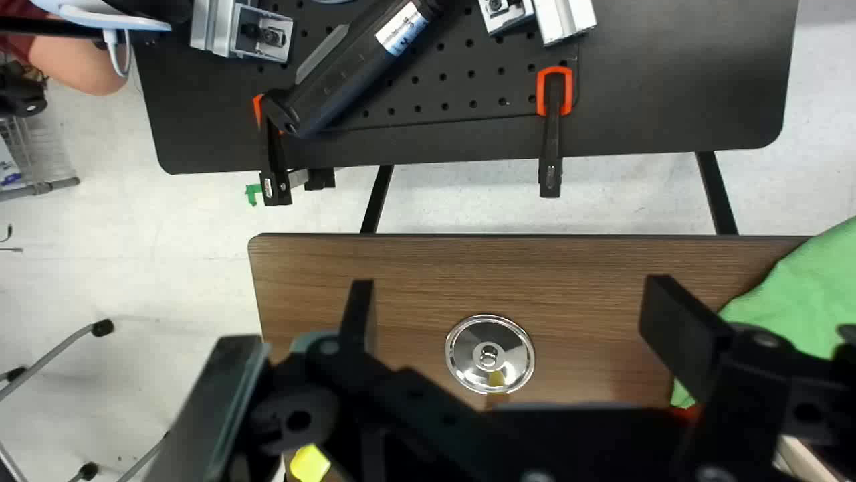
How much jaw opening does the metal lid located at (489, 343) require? I'd estimate 0.098 m.
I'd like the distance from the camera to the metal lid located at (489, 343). The depth is 0.540 m.
